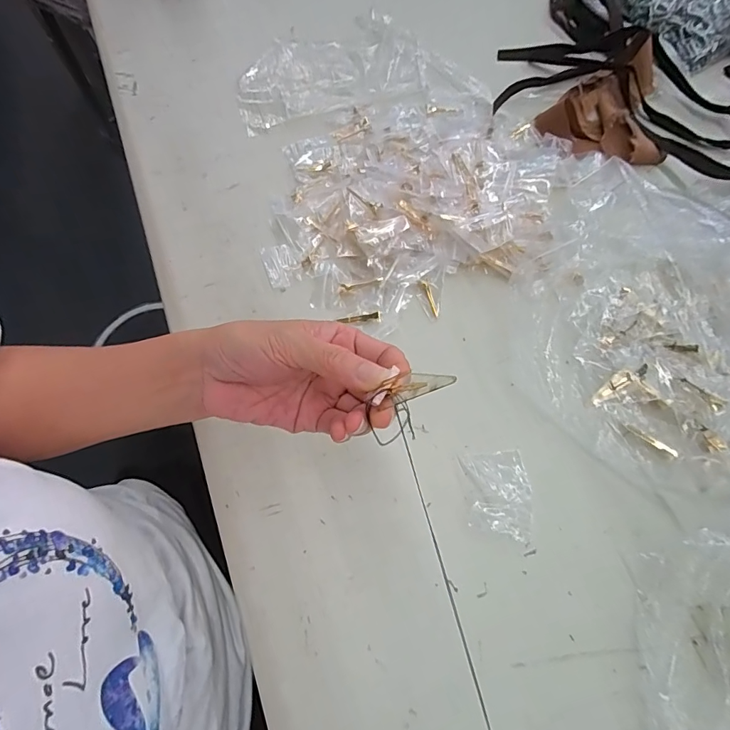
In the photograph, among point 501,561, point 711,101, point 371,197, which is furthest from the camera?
point 711,101

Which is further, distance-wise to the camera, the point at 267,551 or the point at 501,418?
the point at 501,418

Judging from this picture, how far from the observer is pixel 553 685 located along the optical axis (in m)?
0.287

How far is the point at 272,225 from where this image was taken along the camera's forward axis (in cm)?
45.2

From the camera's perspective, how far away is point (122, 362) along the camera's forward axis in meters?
0.285

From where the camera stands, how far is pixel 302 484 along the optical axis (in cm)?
34.7

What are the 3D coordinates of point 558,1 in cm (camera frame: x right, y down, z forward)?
(26.9, -50.3, 59.7)

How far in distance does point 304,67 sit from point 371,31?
116mm

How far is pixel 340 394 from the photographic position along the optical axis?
276 millimetres

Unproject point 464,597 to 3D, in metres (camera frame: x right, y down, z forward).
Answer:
(0.072, 0.167, 0.311)

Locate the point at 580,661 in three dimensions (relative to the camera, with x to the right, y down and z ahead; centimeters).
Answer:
(14.6, 20.1, 29.2)

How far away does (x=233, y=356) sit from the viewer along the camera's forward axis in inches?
9.81

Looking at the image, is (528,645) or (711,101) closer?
(528,645)

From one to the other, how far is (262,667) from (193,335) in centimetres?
23.4

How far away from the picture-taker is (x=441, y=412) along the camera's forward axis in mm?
370

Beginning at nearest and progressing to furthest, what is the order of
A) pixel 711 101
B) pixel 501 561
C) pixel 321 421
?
1. pixel 321 421
2. pixel 501 561
3. pixel 711 101

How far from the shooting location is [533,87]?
0.539 m

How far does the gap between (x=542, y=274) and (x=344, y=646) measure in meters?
0.354

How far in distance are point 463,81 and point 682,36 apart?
0.891 ft

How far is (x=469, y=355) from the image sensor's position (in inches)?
15.38

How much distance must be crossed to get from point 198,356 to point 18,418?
13.3cm

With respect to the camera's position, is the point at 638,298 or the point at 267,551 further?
the point at 638,298

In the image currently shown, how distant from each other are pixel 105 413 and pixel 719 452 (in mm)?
446
